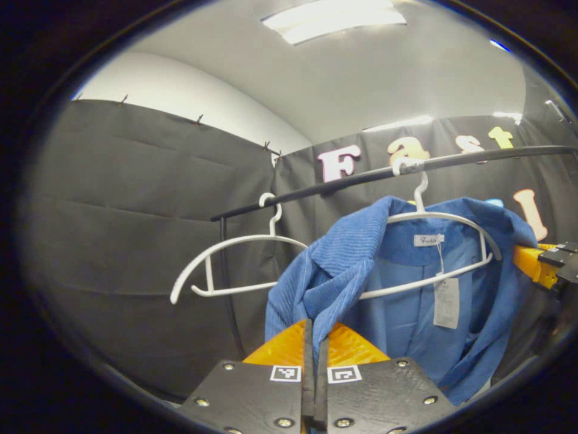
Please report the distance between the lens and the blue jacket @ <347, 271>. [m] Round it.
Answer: 0.14 m
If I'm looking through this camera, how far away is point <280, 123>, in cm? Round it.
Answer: 213 cm
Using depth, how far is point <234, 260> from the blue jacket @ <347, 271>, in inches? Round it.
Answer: 35 in
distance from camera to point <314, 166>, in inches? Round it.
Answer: 47 in
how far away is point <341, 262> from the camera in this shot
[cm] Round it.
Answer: 15 cm
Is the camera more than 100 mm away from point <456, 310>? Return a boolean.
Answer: true
